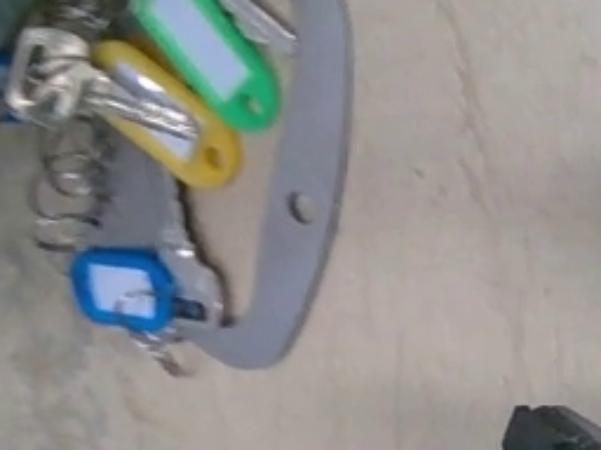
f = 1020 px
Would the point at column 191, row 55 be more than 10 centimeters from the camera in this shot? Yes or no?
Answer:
Yes
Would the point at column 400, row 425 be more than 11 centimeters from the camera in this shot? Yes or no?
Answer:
Yes
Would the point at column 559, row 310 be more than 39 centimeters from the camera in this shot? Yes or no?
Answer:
No
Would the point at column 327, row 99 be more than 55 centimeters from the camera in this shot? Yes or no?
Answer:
No
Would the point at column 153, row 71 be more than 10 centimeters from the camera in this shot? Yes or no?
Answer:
Yes
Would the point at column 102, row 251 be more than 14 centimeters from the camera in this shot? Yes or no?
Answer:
Yes
